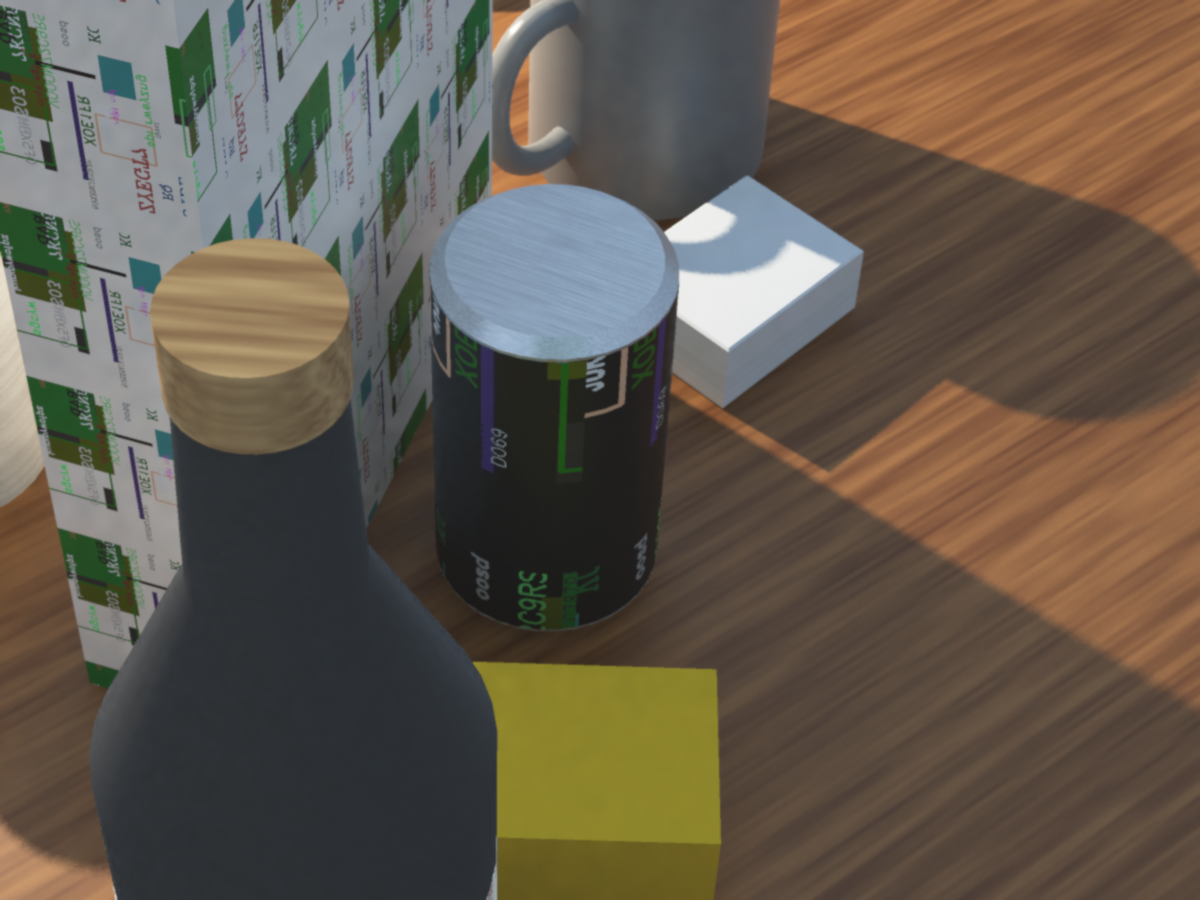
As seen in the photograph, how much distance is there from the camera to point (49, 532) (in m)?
0.722

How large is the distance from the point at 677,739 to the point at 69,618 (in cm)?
18.9

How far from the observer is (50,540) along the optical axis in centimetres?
72.0

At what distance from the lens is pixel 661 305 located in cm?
62.6

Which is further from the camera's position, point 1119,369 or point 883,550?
point 1119,369

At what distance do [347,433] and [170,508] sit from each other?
24.0 centimetres

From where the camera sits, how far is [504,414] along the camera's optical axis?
63.3 centimetres

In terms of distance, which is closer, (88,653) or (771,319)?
(88,653)

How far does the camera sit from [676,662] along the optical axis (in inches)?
27.49

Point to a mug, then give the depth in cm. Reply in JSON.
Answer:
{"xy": [639, 97], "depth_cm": 78.3}

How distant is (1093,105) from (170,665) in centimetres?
54.6

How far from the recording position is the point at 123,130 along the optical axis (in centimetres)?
51.7

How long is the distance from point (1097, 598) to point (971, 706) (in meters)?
0.058

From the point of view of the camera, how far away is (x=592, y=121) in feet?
2.615

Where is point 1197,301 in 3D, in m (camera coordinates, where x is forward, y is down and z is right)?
(0.806, -0.050, 0.200)

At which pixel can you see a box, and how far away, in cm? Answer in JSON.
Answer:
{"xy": [754, 287], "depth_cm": 76.4}

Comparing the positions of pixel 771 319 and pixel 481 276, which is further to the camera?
pixel 771 319

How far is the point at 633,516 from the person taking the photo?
67.6 centimetres

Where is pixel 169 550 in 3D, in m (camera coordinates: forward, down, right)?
(0.625, 0.026, -0.112)
